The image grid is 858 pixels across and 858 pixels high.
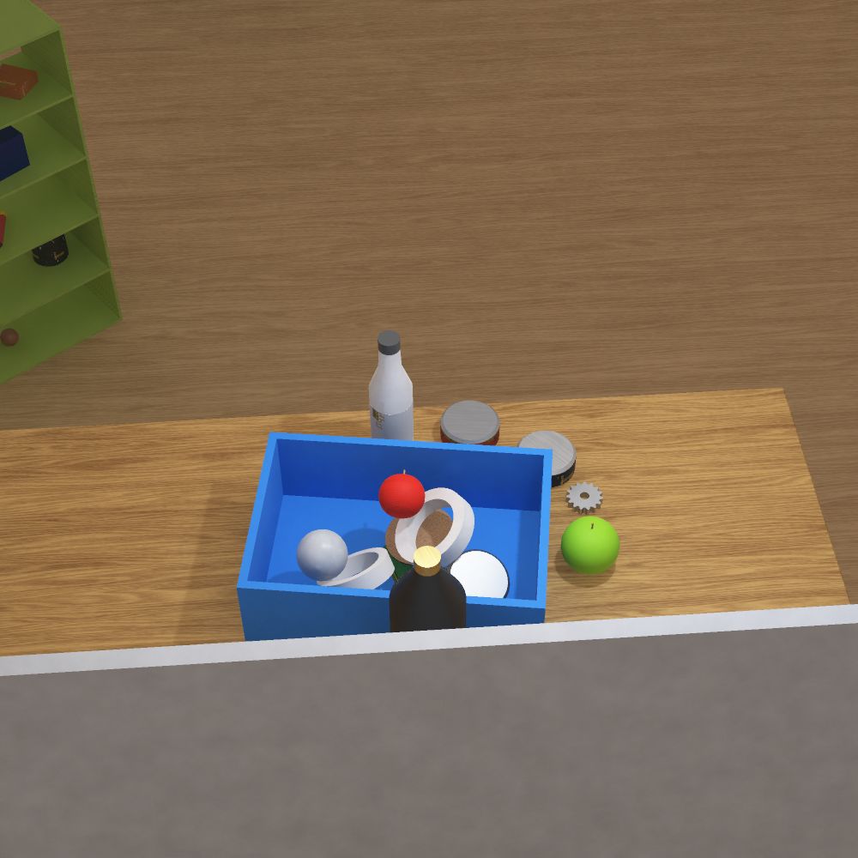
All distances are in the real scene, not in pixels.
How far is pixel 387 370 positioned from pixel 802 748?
0.800 metres

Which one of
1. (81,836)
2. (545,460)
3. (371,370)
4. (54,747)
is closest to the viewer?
(54,747)

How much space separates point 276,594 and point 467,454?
330 millimetres

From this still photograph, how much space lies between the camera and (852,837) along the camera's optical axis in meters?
1.647

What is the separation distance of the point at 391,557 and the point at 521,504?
205mm

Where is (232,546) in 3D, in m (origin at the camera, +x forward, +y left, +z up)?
(2.098, 0.267, -0.159)

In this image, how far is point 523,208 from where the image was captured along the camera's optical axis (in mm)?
4004

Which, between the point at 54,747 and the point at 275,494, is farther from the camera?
the point at 275,494

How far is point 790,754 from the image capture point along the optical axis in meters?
1.508

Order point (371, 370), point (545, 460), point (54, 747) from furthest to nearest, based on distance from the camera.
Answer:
point (371, 370), point (545, 460), point (54, 747)

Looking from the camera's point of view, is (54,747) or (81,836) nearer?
(54,747)

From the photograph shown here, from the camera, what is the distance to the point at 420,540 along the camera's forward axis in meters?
2.045

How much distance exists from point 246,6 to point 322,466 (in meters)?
2.899

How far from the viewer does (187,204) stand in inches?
158.33

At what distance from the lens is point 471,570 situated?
6.521 feet

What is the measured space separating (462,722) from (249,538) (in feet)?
1.987

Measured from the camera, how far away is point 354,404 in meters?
3.535

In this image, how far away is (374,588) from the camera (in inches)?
77.47

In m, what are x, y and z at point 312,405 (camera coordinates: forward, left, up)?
(3.534, 0.266, 0.054)

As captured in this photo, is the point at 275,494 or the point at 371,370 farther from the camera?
the point at 371,370

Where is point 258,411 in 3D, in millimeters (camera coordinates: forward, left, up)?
(3522, 388, 40)

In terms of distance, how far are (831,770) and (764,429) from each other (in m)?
0.782

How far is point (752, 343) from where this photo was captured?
144.14 inches
